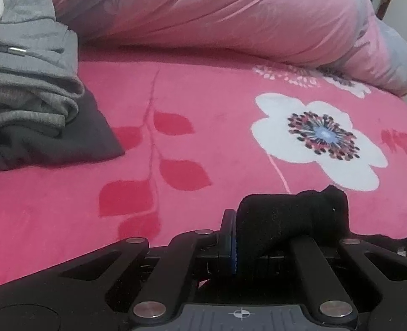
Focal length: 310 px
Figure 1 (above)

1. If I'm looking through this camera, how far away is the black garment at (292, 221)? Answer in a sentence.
The camera is separated from the black garment at (292, 221) by 0.102 m.
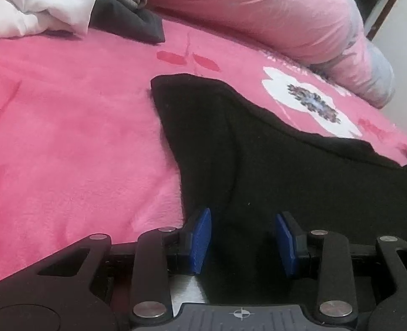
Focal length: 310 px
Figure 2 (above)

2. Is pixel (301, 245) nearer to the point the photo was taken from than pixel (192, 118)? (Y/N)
Y
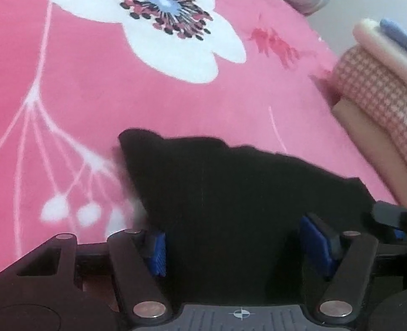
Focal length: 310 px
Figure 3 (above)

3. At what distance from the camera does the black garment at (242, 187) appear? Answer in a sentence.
Looking through the camera, the black garment at (242, 187) is about 0.163 m away.
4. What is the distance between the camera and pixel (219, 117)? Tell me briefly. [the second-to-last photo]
The z-distance from the camera to pixel (219, 117) is 0.222 m.
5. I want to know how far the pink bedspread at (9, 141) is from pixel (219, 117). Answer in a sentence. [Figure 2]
The distance from the pink bedspread at (9, 141) to pixel (219, 117) is 0.142 m.
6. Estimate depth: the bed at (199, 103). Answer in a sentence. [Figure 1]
Measured from the camera, the bed at (199, 103) is 0.400 m away.
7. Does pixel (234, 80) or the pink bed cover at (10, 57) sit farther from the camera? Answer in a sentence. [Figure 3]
From the camera's viewpoint, the farther of pixel (234, 80) and the pink bed cover at (10, 57) is pixel (234, 80).
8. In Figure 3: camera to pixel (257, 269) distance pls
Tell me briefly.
Looking through the camera, pixel (257, 269) is about 0.139 m away.
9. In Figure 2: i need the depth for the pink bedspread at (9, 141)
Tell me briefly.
The pink bedspread at (9, 141) sits 0.133 m from the camera.
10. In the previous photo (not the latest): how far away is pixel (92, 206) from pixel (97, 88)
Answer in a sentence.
The actual distance between pixel (97, 88) and pixel (92, 206) is close to 0.123 m.
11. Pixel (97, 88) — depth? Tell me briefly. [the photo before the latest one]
Pixel (97, 88) lies at roughly 0.223 m from the camera.
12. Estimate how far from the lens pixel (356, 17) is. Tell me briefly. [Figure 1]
Pixel (356, 17) appears at a camera distance of 0.622 m.
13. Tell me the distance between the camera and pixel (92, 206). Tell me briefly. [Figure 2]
Pixel (92, 206) lies at roughly 0.131 m from the camera.
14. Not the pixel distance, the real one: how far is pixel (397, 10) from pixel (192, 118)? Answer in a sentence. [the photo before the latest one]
A straight line from pixel (397, 10) to pixel (192, 118) would be 2.313 m long.
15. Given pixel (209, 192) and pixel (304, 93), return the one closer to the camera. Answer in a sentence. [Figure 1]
Of pixel (209, 192) and pixel (304, 93), the shallower in depth is pixel (209, 192).
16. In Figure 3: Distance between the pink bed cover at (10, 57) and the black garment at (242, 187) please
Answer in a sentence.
The black garment at (242, 187) lies at a distance from the pink bed cover at (10, 57) of about 0.152 m.
